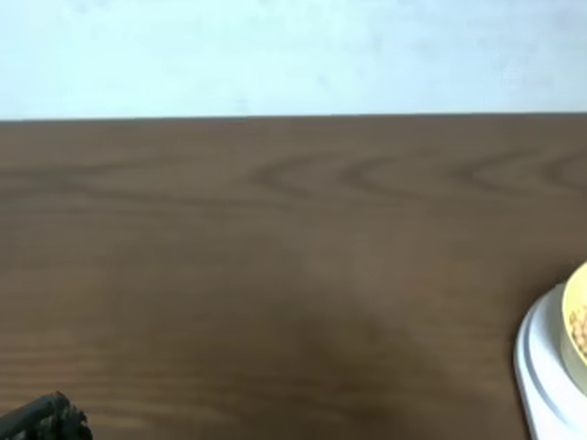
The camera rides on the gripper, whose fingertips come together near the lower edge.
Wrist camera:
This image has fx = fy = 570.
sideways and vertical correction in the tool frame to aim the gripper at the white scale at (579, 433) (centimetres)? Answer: Move 14.0 cm to the right and 20.5 cm down.
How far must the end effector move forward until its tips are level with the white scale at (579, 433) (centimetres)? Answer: The white scale at (579, 433) is 20.4 cm ahead.
